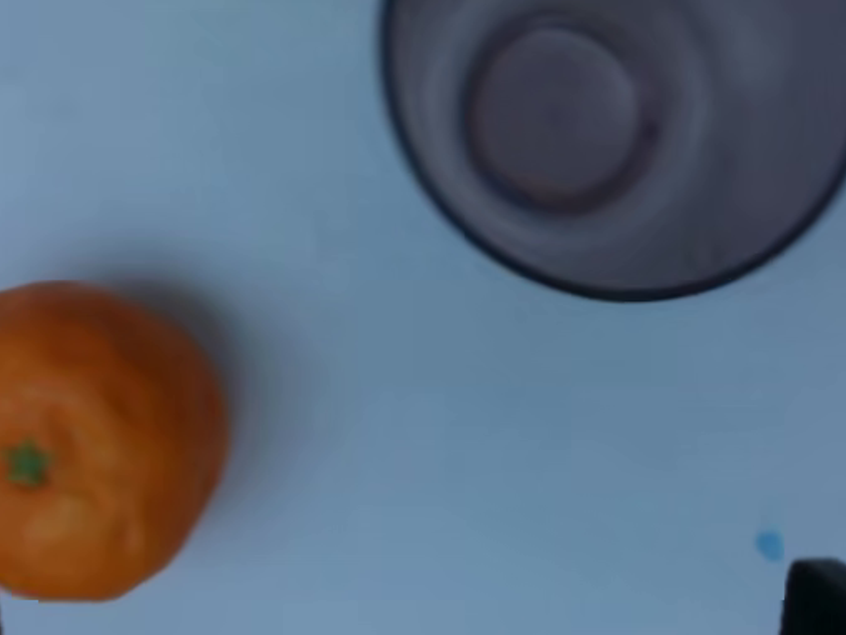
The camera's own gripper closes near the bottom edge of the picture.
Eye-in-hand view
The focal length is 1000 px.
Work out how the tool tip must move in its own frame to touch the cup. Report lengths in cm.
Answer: 6.2 to the right, 3.7 up, 14.4 forward
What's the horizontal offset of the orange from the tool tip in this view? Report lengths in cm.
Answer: 6.6 to the left
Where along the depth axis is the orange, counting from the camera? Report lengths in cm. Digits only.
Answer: 20.9
